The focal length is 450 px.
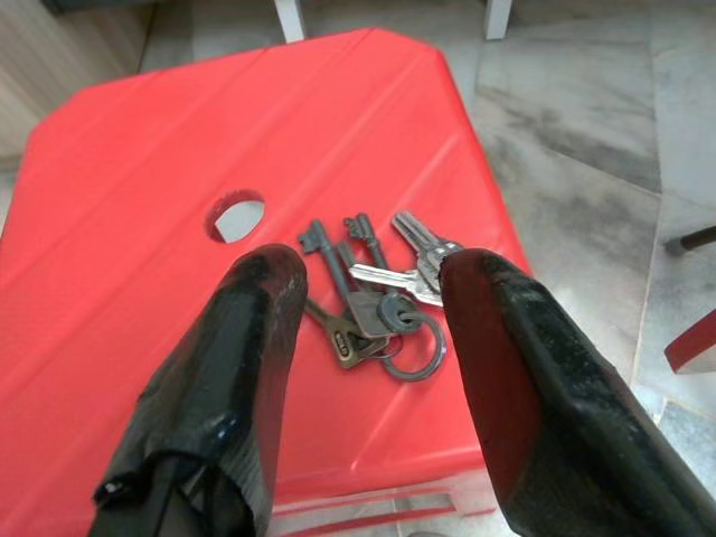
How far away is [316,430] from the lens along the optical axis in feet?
0.570

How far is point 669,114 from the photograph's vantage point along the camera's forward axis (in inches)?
31.91

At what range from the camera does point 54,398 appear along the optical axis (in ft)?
0.637

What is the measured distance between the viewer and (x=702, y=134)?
0.782 metres

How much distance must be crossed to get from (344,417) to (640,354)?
601 mm

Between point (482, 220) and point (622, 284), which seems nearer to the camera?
point (482, 220)

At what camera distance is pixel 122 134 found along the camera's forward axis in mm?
272

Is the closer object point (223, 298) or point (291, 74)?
point (223, 298)

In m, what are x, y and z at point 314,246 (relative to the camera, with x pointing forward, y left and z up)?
(0.214, 0.020, 0.009)

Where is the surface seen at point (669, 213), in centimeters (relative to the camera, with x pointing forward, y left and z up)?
(71.7, -49.9, 8.3)

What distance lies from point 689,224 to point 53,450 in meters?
0.841

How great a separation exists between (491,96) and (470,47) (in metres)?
0.152

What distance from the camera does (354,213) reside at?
0.223 m

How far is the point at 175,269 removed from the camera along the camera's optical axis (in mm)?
219

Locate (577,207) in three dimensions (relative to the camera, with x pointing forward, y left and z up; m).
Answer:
(0.741, -0.363, 0.094)

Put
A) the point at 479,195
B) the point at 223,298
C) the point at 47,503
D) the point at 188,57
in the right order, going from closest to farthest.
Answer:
1. the point at 223,298
2. the point at 47,503
3. the point at 479,195
4. the point at 188,57

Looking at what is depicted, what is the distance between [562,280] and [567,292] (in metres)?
0.021

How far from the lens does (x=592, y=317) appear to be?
0.653 m

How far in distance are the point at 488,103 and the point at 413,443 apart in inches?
32.79

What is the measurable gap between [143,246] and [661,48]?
3.467ft

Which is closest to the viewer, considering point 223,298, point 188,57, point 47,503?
point 223,298

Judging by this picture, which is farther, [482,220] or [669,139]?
[669,139]

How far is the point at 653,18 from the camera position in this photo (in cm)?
93.0
